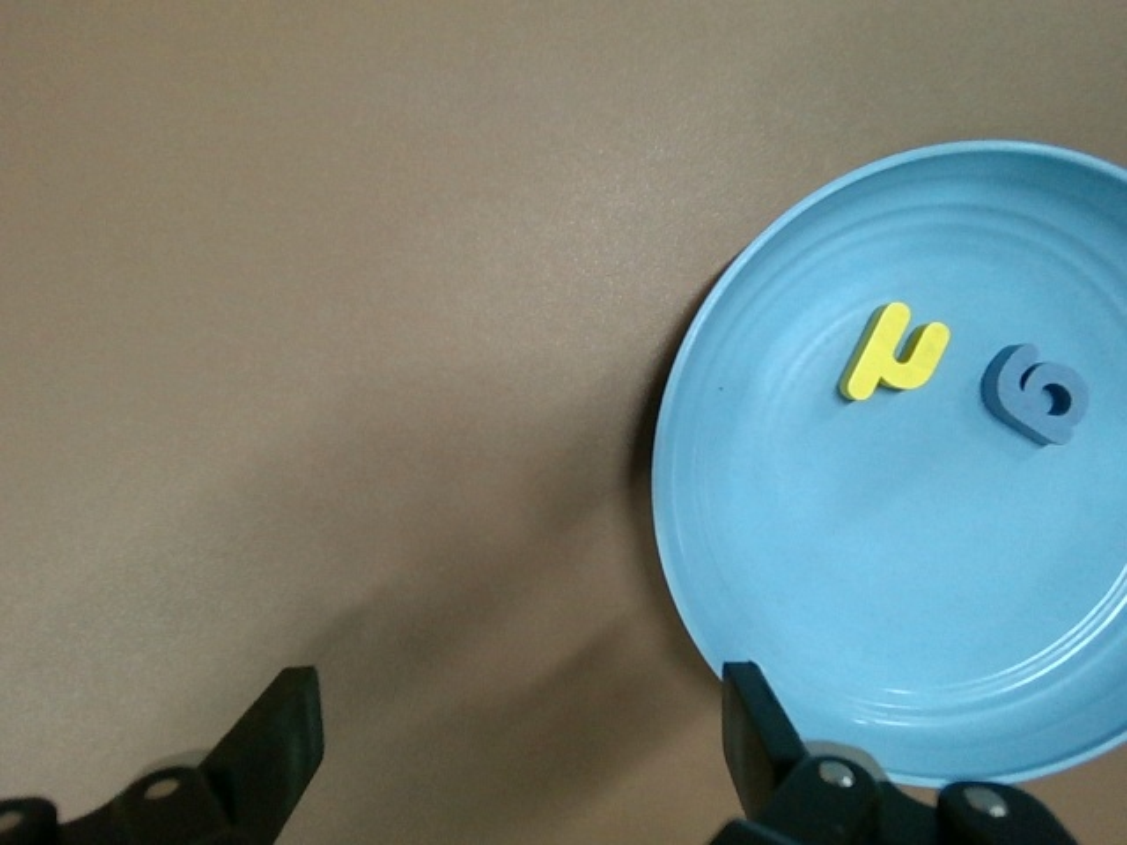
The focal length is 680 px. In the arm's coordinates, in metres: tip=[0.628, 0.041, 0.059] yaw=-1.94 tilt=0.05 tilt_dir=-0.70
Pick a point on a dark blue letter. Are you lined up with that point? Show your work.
Dark blue letter: at (1038, 393)
Where the gripper would land: (529, 592)
Gap right in the image ≈ 0.165 m
Gap up in the image ≈ 0.064 m
Image right, in the arm's axes = (cos(yaw), sin(yaw)) = (cos(-1.94), sin(-1.94)) = (-0.361, -0.933)
Image up, in the arm's axes = (-sin(yaw), cos(yaw)) = (0.933, -0.361)
Move = gap right × image right + gap up × image up = 0.165 × (-0.361, -0.933) + 0.064 × (0.933, -0.361) = (0.000, -0.177) m
Target = tip + move = (0.628, 0.041) + (0.000, -0.177) = (0.628, -0.136) m
Length of the move = √(0.000² + (-0.177)²) = 0.177 m
Lined up (within 0.02 m)? 0.177 ≥ 0.02, so no
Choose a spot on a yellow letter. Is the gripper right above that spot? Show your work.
Yellow letter: at (888, 345)
Where the gripper would land: (529, 592)
Gap right in the image ≈ 0.115 m
Gap up in the image ≈ 0.080 m
Image right, in the arm's axes = (cos(yaw), sin(yaw)) = (cos(-1.94), sin(-1.94)) = (-0.361, -0.933)
Image up, in the arm's axes = (-sin(yaw), cos(yaw)) = (0.933, -0.361)
Move = gap right × image right + gap up × image up = 0.115 × (-0.361, -0.933) + 0.080 × (0.933, -0.361) = (0.033, -0.136) m
Target = tip + move = (0.628, 0.041) + (0.033, -0.136) = (0.661, -0.095) m
Length of the move = √(0.033² + (-0.136)²) = 0.140 m
Lined up (within 0.02 m)? 0.140 ≥ 0.02, so no
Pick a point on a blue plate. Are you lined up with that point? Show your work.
Blue plate: at (846, 564)
Where the gripper would land: (529, 592)
Gap right in the image ≈ 0.105 m
Gap up in the image ≈ 0.008 m
Image right, in the arm's axes = (cos(yaw), sin(yaw)) = (cos(-1.94), sin(-1.94)) = (-0.361, -0.933)
Image up, in the arm's axes = (-sin(yaw), cos(yaw)) = (0.933, -0.361)
Move = gap right × image right + gap up × image up = 0.105 × (-0.361, -0.933) + 0.008 × (0.933, -0.361) = (-0.030, -0.101) m
Target = tip + move = (0.628, 0.041) + (-0.030, -0.101) = (0.598, -0.060) m
Length of the move = √((-0.030)² + (-0.101)²) = 0.105 m
Lined up (within 0.02 m)? 0.105 ≥ 0.02, so no
